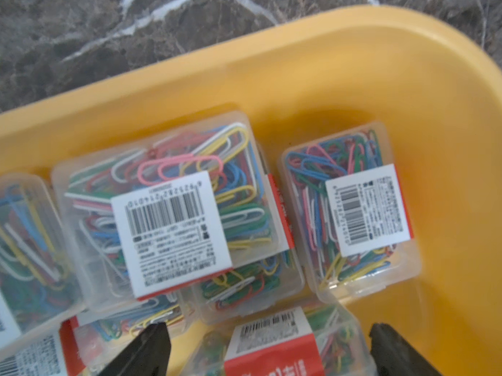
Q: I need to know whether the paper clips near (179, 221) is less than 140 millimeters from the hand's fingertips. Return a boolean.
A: true
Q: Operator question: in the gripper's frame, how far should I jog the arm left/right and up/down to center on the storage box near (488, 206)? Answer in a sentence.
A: In gripper coordinates, pointing the fingers straight at the storage box near (488, 206) calls for a shift of 77 millimeters to the right and 47 millimeters up.
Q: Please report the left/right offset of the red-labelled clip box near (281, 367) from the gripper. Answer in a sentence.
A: For the fingers to line up with the red-labelled clip box near (281, 367), the hand should shift 4 millimeters to the right.
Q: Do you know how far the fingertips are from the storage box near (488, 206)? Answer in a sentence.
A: Measured at the fingertips, my distance to the storage box near (488, 206) is 91 millimeters.
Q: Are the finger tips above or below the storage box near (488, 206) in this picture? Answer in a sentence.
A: In the picture, the finger tips are below the storage box near (488, 206).
